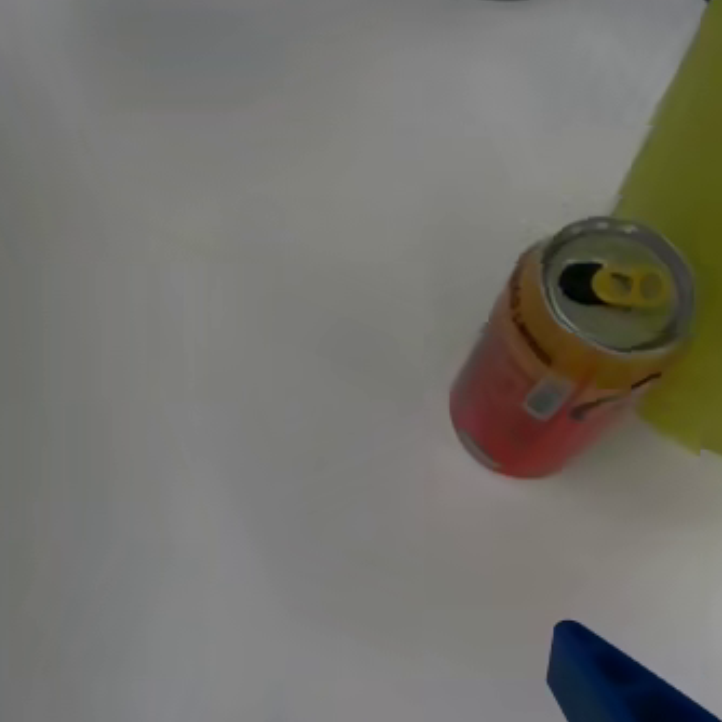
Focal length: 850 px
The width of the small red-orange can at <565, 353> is 58 mm.
